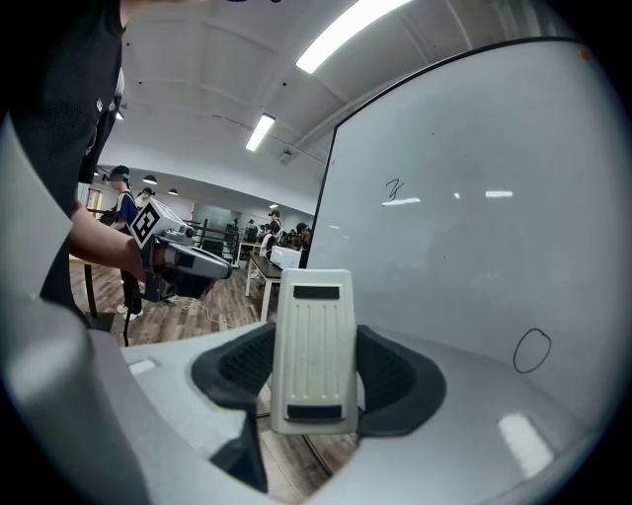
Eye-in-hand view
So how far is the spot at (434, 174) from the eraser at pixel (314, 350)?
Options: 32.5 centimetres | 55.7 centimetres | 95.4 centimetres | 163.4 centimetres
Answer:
32.5 centimetres
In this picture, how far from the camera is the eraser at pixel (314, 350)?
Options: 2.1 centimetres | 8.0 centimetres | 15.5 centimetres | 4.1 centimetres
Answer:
8.0 centimetres
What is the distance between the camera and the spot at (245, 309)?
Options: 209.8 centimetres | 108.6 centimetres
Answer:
209.8 centimetres
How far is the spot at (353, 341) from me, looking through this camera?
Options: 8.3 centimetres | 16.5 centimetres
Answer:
8.3 centimetres
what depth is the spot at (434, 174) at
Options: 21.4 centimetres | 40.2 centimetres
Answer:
21.4 centimetres
